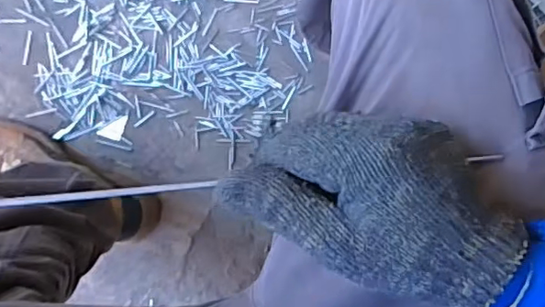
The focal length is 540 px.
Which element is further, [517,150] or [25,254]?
[25,254]

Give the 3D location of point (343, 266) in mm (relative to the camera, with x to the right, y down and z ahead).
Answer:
(37, 55, 266)

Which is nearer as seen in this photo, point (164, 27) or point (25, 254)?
point (25, 254)

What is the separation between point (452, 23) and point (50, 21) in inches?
27.35

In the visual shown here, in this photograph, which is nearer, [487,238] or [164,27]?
[487,238]

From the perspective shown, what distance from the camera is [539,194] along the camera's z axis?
1.060 feet

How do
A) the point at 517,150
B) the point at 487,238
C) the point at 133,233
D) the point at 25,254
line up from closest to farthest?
1. the point at 487,238
2. the point at 517,150
3. the point at 25,254
4. the point at 133,233

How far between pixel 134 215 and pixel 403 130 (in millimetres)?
595

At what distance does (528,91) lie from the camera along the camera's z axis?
31.2 centimetres

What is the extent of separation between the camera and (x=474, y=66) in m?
0.315

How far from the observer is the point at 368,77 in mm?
337

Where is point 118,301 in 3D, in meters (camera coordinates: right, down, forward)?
(-0.206, 0.210, 0.862)

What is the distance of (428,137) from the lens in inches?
10.83

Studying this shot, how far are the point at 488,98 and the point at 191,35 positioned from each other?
0.585 m

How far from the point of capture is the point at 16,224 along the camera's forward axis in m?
0.595

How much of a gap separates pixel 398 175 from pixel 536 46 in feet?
0.559

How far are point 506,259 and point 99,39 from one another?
72.7 cm

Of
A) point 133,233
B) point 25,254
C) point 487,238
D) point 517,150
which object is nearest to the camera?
point 487,238

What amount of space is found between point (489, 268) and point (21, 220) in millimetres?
481

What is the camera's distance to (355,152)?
255 mm

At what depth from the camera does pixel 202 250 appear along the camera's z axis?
855 millimetres

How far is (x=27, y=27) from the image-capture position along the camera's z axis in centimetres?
86.1

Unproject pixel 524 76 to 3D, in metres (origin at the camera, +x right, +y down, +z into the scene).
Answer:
(0.159, -0.049, 0.312)
